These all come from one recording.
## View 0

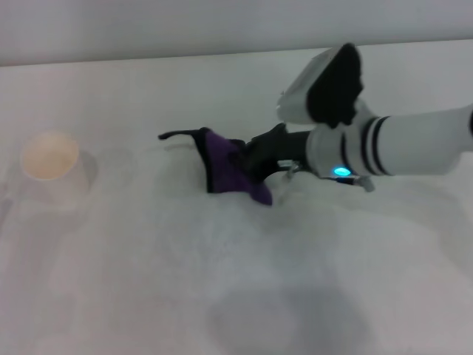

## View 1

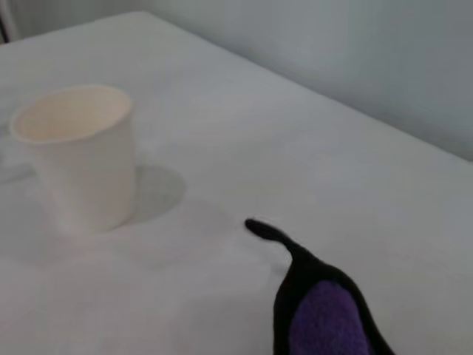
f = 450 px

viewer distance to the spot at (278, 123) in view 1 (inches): 16.5
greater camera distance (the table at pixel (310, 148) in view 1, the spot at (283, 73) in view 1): spot at (283, 73) in view 1
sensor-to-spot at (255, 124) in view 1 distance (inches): 16.5
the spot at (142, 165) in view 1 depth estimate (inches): 14.8
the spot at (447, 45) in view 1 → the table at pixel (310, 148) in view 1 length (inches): 5.1
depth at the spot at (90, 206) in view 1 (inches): 11.5
